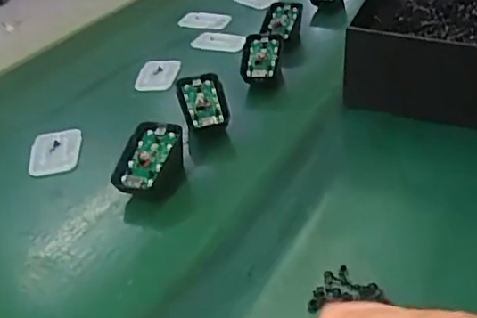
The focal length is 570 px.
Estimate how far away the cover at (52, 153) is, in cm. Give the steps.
Edge pixels: (30, 153), (79, 153)
Actual size ≈ 4.7 cm
Size in pixels = 79 - 30 = 49 px
Distance from the camera = focal length · actual size / size in pixels = 570 · 4.7 / 49 = 54.7 cm
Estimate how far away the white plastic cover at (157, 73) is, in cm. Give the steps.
Edge pixels: (134, 89), (180, 61)
Actual size ≈ 6.2 cm
Size in pixels = √((180 - 134)² + (89 - 61)²) = 54 px
Distance from the camera = focal length · actual size / size in pixels = 570 · 6.2 / 54 = 65.4 cm
